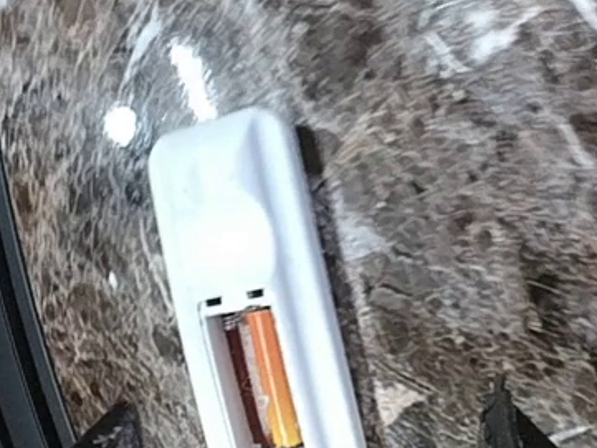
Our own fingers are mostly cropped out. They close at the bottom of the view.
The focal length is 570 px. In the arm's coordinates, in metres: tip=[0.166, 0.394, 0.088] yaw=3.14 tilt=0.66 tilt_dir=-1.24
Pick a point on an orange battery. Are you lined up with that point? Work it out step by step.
Orange battery: at (281, 415)
Spot straight below the gripper: (373, 353)
Offset right in the image ~ -0.024 m
Offset up in the image ~ -0.017 m
Image right, in the arm's axes = (cos(yaw), sin(yaw)) = (cos(3.14), sin(3.14)) = (-1.000, 0.002)
Image up, in the arm's axes = (-sin(yaw), cos(yaw)) = (-0.002, -1.000)
Move = offset right * image right + offset up * image up = -0.024 * (-1.000, 0.002) + (-0.017) * (-0.002, -1.000) = (0.024, 0.017) m
Goal = tip + move = (0.166, 0.394) + (0.024, 0.017) = (0.190, 0.411) m
Distance to move = sqrt(0.024**2 + 0.017**2) = 0.029 m
Lined up (within 0.02 m)? 0.029 >= 0.02, so no
